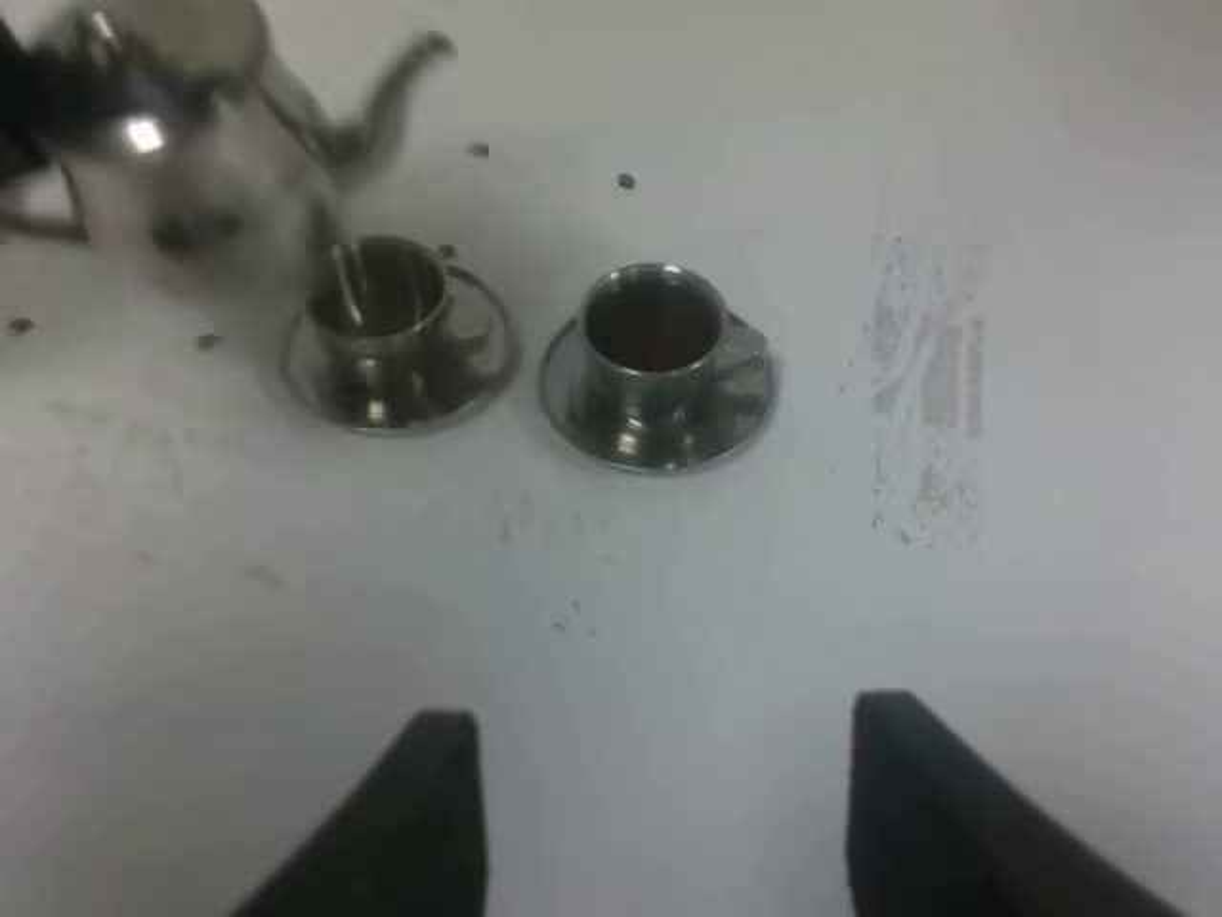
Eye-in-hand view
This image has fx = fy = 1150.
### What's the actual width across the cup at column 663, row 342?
The cup at column 663, row 342: about 6.4 centimetres.

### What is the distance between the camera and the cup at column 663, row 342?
That's 44.9 centimetres.

